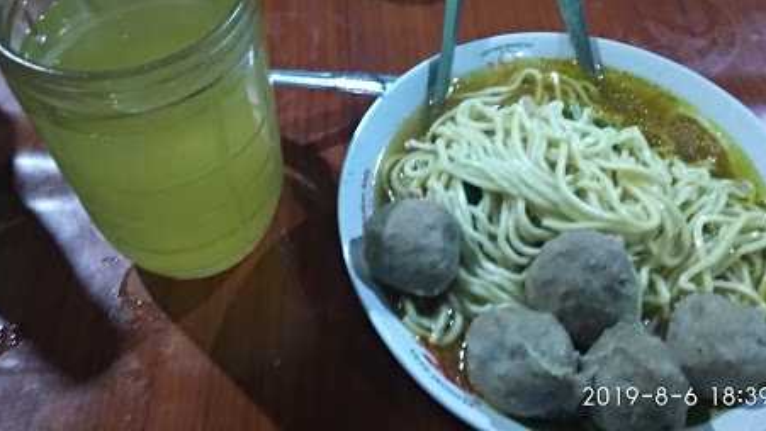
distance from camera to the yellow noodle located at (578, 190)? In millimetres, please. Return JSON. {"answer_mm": 475}
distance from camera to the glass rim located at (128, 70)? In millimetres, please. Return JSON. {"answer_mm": 371}
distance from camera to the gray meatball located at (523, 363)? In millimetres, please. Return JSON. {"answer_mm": 394}
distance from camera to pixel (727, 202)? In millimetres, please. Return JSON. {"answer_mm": 461}
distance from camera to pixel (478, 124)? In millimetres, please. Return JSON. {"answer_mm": 493}
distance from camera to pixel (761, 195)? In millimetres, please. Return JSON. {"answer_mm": 459}
